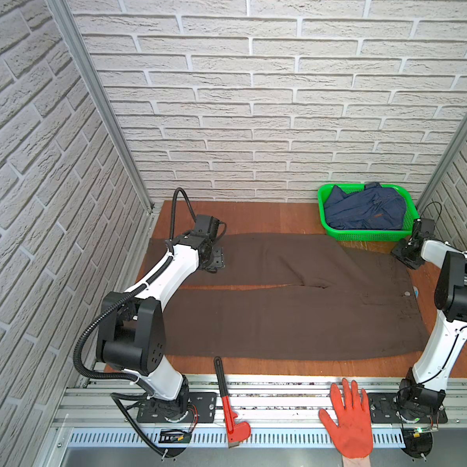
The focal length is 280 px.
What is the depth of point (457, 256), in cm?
59.2
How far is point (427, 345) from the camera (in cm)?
65.9
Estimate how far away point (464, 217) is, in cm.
100.8
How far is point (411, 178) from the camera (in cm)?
118.8
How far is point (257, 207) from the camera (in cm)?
124.6
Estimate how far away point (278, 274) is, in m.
1.013
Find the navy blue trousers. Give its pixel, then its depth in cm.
(375, 207), 114.7 cm
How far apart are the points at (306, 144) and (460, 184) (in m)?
0.578
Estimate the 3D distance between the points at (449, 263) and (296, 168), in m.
0.697
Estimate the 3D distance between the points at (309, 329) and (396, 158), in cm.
73.4
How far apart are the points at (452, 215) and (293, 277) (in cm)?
65.1
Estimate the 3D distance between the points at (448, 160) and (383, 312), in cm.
63.4
